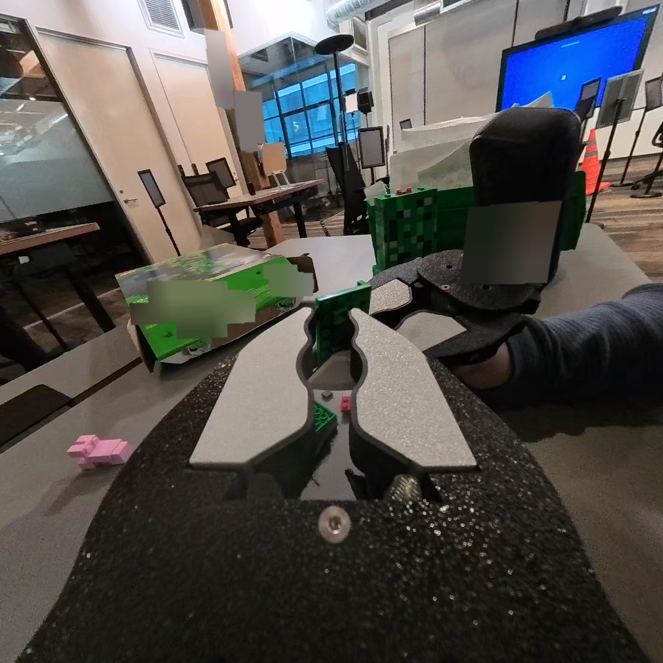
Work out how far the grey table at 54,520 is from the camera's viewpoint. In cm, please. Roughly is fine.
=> Looks like 20 cm.
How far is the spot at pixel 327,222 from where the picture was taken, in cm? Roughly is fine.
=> The camera is 429 cm from the spot at pixel 327,222.
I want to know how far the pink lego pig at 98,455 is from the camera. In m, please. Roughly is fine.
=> The pink lego pig at 98,455 sits about 0.23 m away.
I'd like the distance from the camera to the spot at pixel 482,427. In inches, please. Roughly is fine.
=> Depth: 3 in.
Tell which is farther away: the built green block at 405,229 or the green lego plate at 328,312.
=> The more distant is the built green block.
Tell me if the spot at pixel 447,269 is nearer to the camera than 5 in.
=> No.
